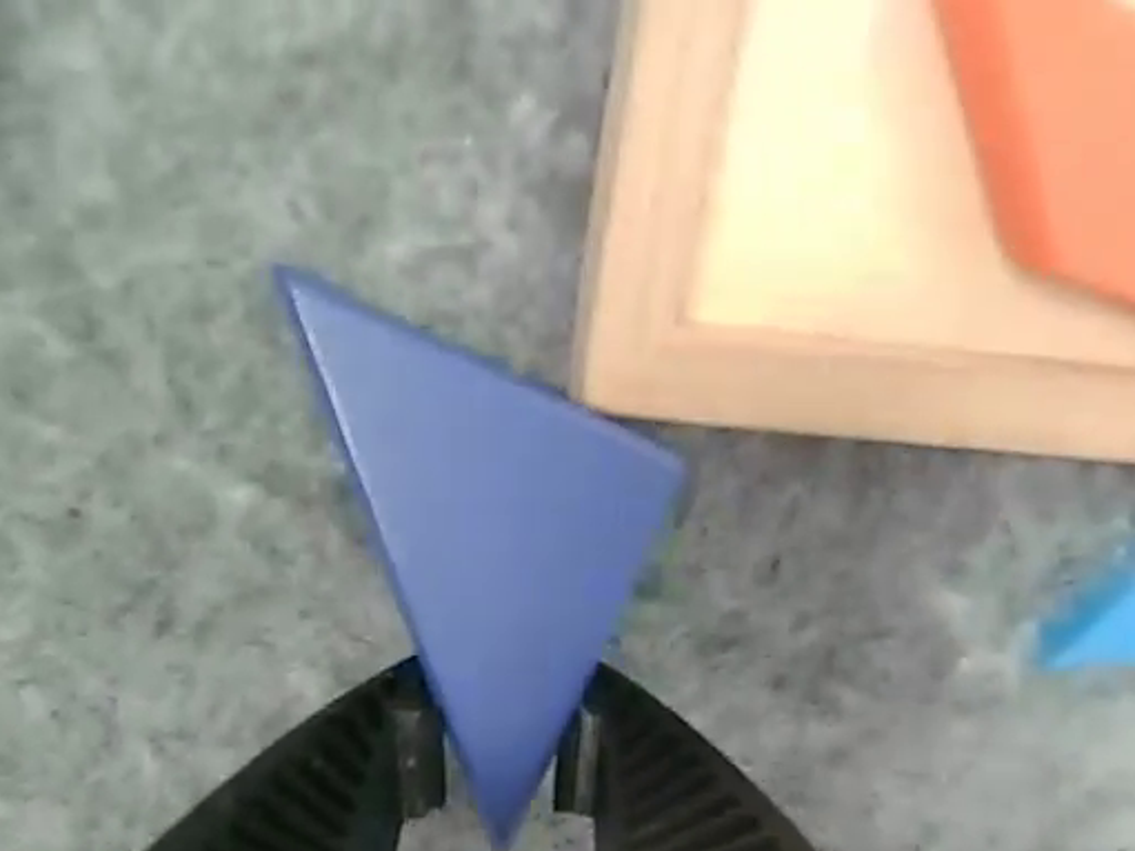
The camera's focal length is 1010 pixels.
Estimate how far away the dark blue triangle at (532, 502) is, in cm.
11.3
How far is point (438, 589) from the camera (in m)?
0.114
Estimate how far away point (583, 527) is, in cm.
11.4
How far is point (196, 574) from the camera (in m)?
0.124
